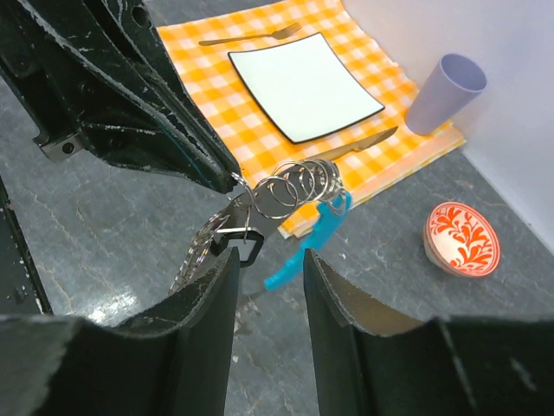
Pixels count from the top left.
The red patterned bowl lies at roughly 52.3 centimeters from the camera.
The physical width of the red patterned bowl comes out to 11.7 centimeters.
